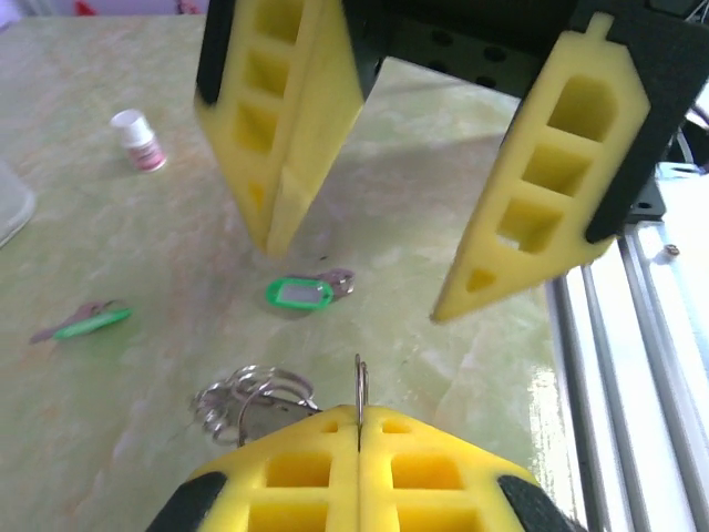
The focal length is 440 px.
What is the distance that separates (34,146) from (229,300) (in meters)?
0.31

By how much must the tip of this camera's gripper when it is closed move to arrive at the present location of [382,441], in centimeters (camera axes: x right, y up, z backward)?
(0.4, 0.0, 2.1)

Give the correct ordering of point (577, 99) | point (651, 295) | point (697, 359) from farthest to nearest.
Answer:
point (651, 295) > point (697, 359) > point (577, 99)

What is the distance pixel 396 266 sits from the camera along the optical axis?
323mm

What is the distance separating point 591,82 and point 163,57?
593 mm

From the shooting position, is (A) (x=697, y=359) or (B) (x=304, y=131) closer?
(B) (x=304, y=131)

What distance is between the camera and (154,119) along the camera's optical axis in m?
0.46

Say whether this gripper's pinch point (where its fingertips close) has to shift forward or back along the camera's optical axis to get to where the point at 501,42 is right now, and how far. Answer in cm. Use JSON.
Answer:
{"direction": "forward", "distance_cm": 2.3}

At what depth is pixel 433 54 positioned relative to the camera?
0.434 ft

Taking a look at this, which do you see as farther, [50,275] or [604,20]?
[50,275]

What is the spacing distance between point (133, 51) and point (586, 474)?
0.66 metres

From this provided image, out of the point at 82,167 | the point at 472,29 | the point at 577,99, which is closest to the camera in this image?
the point at 577,99

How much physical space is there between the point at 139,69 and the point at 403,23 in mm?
524

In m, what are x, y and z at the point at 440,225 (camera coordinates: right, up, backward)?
(0.068, 0.032, -0.344)

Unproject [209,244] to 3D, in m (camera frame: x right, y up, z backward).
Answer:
(-0.116, 0.017, -0.349)

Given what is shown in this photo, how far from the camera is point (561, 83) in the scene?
3.12 inches

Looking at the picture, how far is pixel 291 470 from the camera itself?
0.238 feet

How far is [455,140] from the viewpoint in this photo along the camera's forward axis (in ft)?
1.33

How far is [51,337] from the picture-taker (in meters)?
0.31

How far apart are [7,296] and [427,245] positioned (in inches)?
12.77

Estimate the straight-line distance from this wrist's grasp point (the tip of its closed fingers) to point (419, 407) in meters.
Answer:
0.18

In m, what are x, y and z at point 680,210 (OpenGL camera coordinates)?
(0.254, 0.043, -0.336)

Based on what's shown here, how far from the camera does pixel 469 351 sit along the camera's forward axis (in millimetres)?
278

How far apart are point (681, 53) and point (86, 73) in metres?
0.63

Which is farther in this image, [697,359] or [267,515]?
[697,359]

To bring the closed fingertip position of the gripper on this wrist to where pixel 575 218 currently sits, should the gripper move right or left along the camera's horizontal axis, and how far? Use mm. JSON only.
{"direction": "right", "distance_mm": 42}

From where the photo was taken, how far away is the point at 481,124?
1.368 feet
